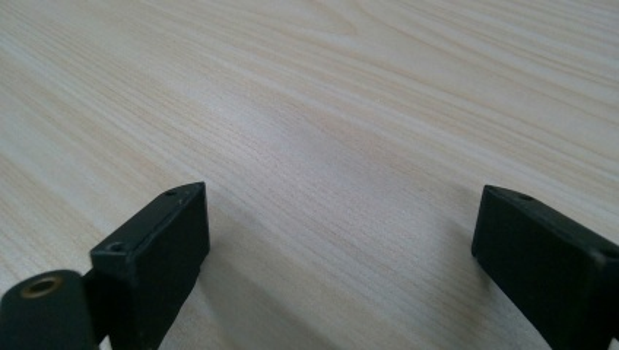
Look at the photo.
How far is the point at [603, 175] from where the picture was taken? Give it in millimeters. 114
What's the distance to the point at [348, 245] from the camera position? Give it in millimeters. 103
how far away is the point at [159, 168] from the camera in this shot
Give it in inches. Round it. 5
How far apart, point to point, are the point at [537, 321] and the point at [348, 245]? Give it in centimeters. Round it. 5
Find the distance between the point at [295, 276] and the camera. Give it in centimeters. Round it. 10
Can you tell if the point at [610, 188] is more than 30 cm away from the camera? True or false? false
